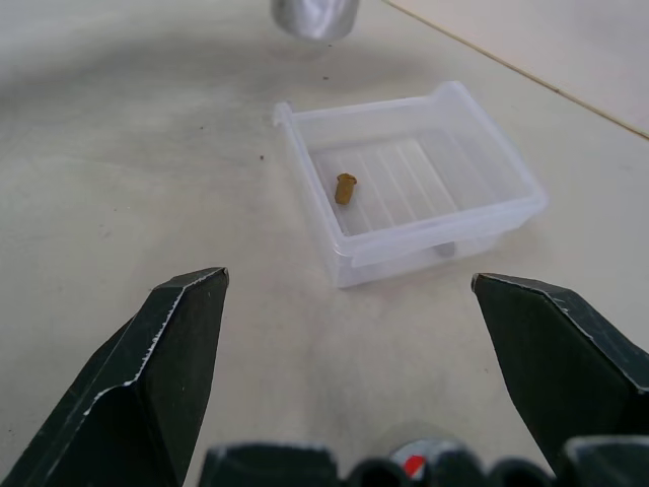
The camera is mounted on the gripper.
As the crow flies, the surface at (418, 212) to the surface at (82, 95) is 9 inches.
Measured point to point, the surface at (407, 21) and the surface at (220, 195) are 10 inches apart.
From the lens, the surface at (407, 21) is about 13 inches away.
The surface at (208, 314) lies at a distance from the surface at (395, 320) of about 5 inches.
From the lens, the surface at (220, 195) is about 9 inches away.
